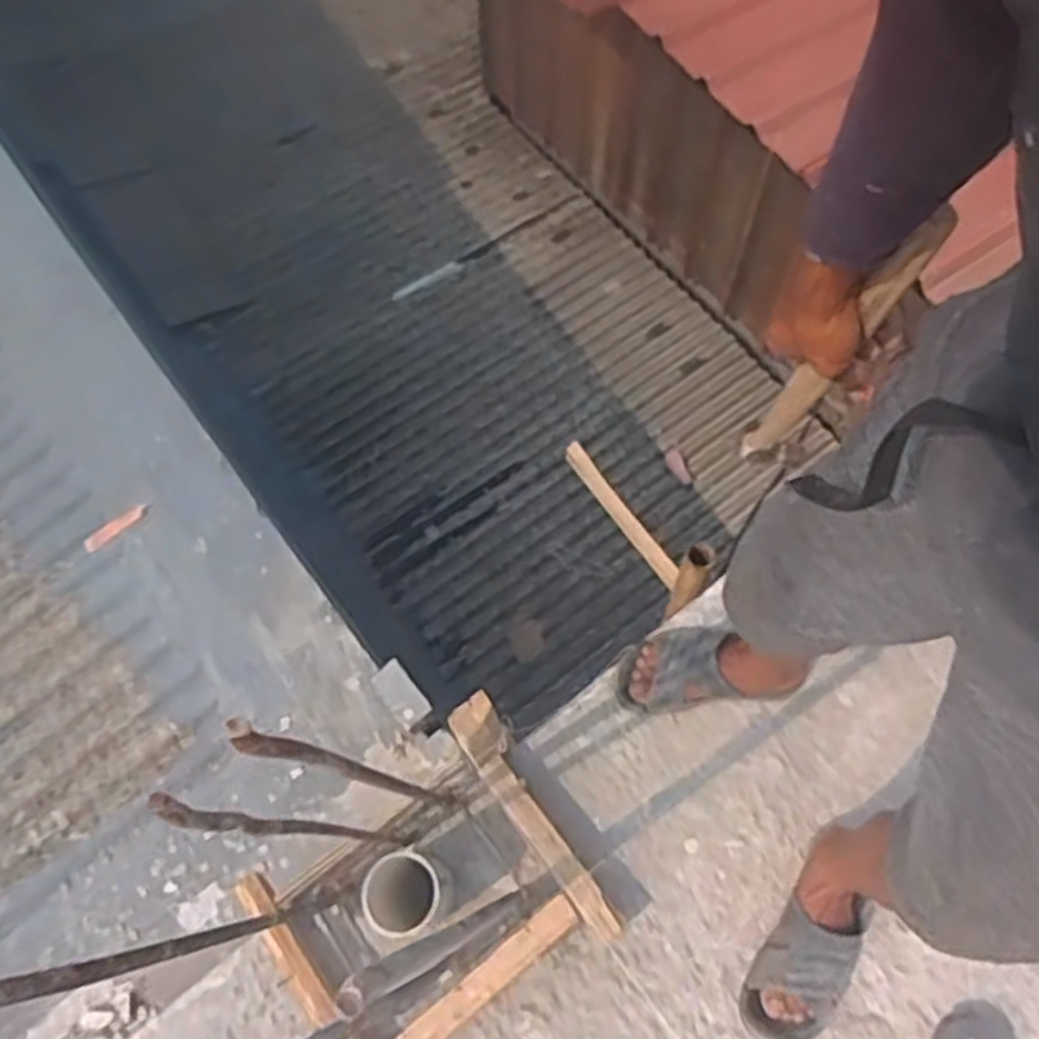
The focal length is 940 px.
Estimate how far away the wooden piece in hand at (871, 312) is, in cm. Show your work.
Opposite edges: (950, 205), (750, 459)
Actual span ≈ 27.2 cm
Apparent span = √((950 - 750)² + (459 - 205)²) = 323 px
Distance = focal length · actual span / apparent span = 940 · 27.2 / 323 = 79.2 cm
